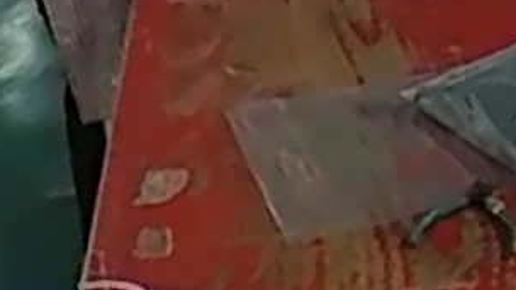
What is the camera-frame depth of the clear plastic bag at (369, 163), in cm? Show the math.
Edge pixels: (262, 197), (478, 157)
Physical size across the view: about 21.5 cm
Apparent size = sqrt((478 - 262)^2 + (197 - 157)^2) = 220 px
Focal length: about 1170 px
Distance = focal length * physical size / apparent size = 1170 * 21.5 / 220 = 114.3 cm
